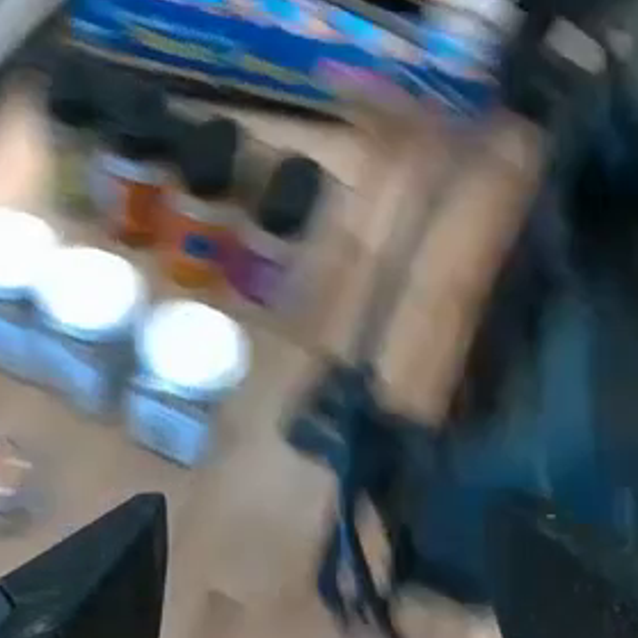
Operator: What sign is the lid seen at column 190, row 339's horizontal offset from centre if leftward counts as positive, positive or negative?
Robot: positive
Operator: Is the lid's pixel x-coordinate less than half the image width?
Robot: yes
